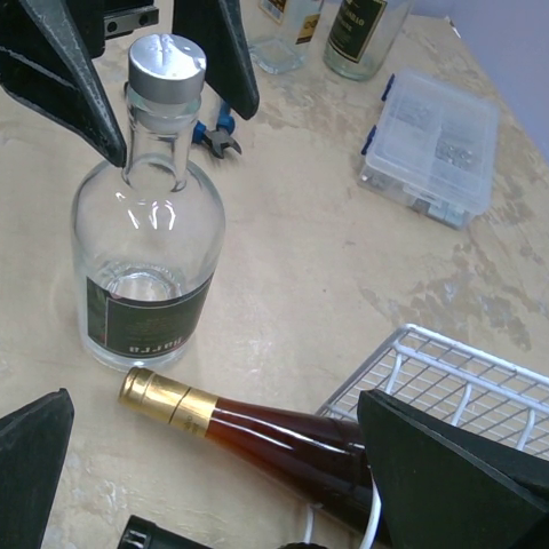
<question>If a hand at the photo's centre reaches for the silver cap at <168, 60>, does it go left or right?</question>
<answer>left</answer>
<question>If a scanner read the photo column by column starting from the left, which would it reach first: the silver cap at <168, 60> or the amber bottle at <303, 446>?</question>
<answer>the silver cap</answer>
<question>After a quarter turn clockwise of the image, which of the amber bottle at <303, 446> or the silver cap at <168, 60> lies closer to the right edge?</question>
<answer>the silver cap</answer>
<question>If you cut the picture in two and binned the half with the box at <430, 153>, which half, right or left, did you bin?</question>
<answer>right</answer>
<question>Reading the photo as a north-up map, which of the silver cap at <168, 60> or the amber bottle at <303, 446> would you reach first when walking in from its southern edge?</question>
<answer>the amber bottle</answer>
